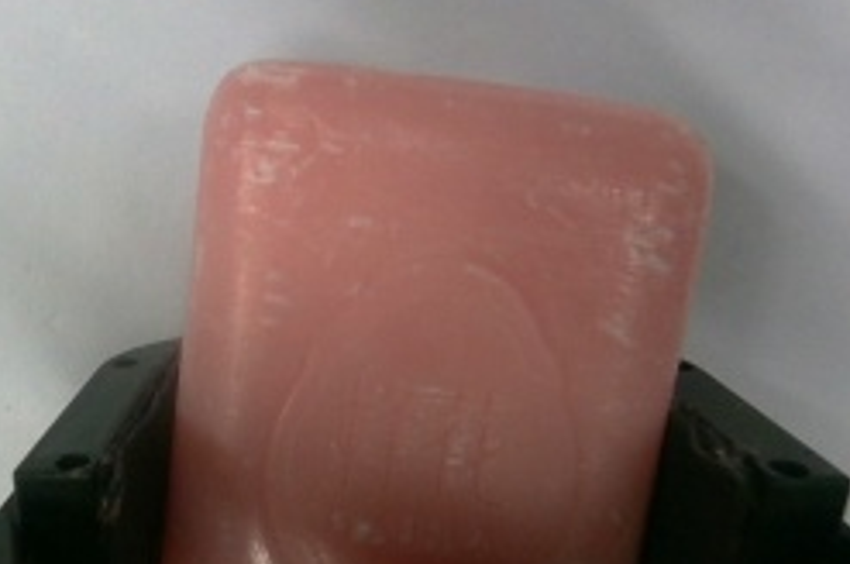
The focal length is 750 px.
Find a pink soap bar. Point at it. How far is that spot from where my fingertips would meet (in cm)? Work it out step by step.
Where the fingertips would meet: at (374, 407), depth ~ 11.2 cm
Pink soap bar: at (452, 235), depth ~ 6.5 cm
Forward = object depth - fingertip depth = 6.5 - 11.2 = -4.7 cm
Right of the fingertips ~ 0.3 cm
Down from the fingertips ~ -1.8 cm
Straight-line distance = sqrt(forward**2 + right**2 + down**2) = sqrt((-4.7)**2 + 0.3**2 + (-1.8)**2) = 5.0 cm
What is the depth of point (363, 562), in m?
0.070
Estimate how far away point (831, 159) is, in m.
0.100
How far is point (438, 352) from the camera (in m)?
0.066
